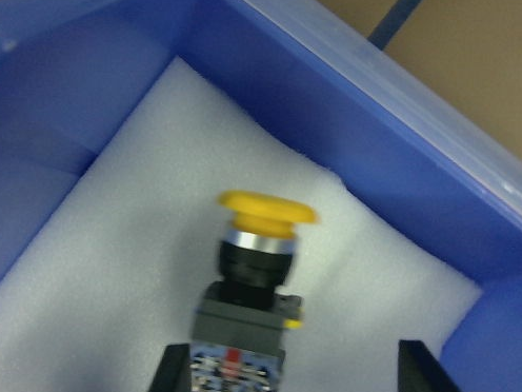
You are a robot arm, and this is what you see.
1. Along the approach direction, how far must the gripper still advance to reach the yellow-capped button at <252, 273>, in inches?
0.8
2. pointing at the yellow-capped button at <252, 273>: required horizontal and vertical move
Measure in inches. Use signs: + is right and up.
[-0.5, +1.0]
